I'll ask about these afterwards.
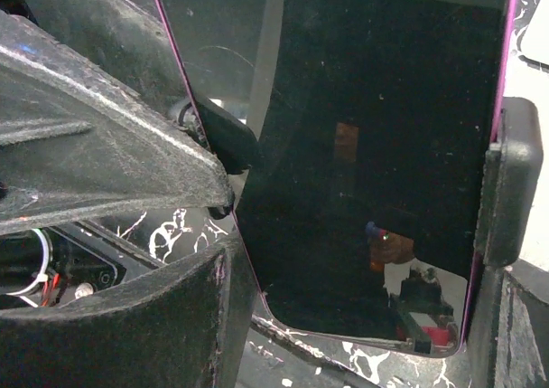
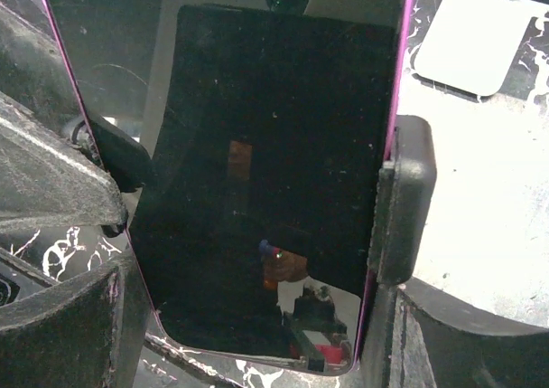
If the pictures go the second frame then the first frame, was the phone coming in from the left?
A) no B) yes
B
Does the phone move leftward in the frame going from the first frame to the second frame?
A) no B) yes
B
